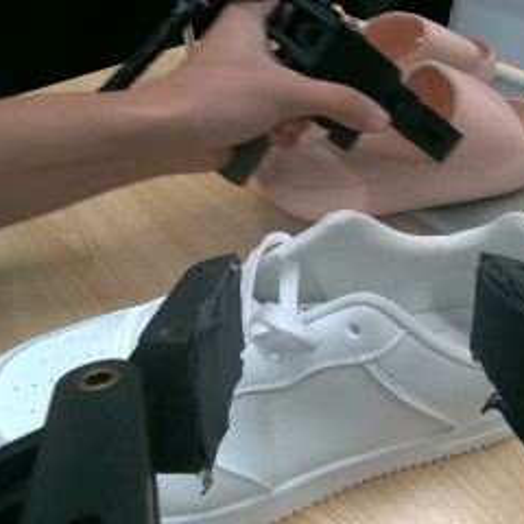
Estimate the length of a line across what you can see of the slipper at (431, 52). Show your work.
Actual span ≈ 13.5 cm
Endpoints: (364, 26), (492, 76)
Span in the image = sqrt((492 - 364)^2 + (76 - 26)^2) = 137 px
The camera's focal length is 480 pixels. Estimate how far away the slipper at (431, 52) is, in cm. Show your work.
Distance = focal length * actual span / span in the image = 480 * 13.5 / 137 = 47.3 cm
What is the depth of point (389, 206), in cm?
34.8
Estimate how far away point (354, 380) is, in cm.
17.6
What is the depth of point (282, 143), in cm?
28.7
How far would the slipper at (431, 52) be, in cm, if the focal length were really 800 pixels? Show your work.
Distance = focal length * actual span / span in the image = 800 * 13.5 / 137 = 78.8 cm
